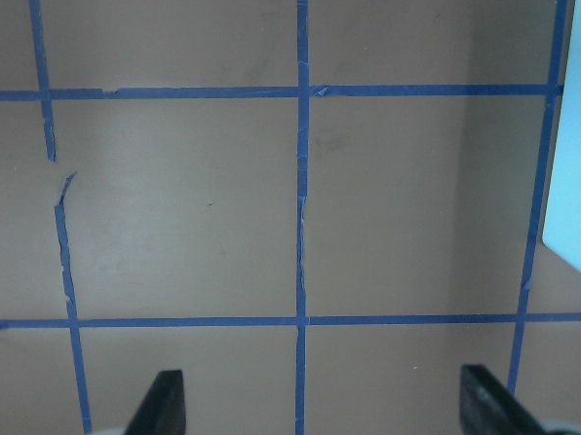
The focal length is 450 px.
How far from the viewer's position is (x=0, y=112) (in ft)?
1.411

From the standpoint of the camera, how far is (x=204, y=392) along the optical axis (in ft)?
1.688

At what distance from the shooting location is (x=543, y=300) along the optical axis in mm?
491

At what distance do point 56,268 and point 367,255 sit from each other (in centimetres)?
32.6

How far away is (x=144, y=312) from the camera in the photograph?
0.487 meters

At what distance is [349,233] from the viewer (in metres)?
0.468

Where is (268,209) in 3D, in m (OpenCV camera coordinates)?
(-0.022, -0.008, 0.460)

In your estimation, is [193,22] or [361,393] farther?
[361,393]

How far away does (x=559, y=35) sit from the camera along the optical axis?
42.1cm

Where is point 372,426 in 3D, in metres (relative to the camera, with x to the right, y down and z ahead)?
(0.096, 0.244, 0.530)

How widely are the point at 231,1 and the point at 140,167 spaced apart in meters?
0.179

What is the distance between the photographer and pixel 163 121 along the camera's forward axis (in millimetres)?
435

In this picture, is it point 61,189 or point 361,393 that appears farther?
point 361,393

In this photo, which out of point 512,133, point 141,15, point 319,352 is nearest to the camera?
point 141,15

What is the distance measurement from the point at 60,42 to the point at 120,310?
274 mm

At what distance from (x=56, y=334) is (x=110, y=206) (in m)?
0.162

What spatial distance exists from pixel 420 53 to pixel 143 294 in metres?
0.369

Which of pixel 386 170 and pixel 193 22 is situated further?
pixel 386 170

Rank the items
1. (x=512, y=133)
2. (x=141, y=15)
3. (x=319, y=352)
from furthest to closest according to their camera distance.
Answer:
(x=319, y=352), (x=512, y=133), (x=141, y=15)

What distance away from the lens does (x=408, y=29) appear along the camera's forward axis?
0.417 meters

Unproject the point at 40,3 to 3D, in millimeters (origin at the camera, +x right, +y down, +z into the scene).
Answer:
(-227, -195, 406)

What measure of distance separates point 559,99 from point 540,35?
6.4cm

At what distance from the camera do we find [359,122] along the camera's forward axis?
0.439 metres
